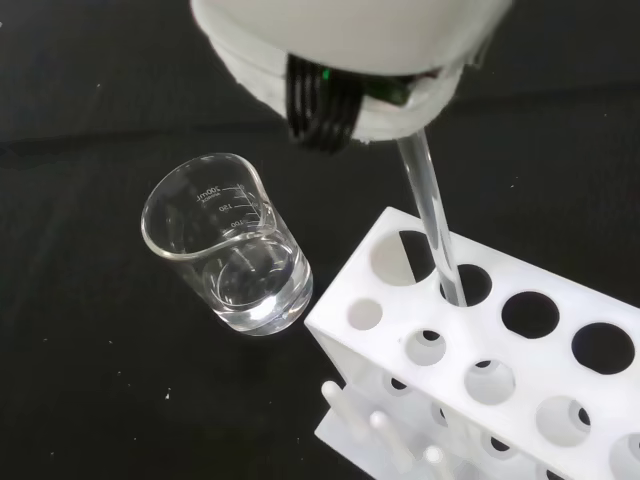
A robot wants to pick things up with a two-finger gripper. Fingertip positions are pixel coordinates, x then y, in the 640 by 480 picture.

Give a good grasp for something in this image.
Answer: [[156, 284], [288, 188]]

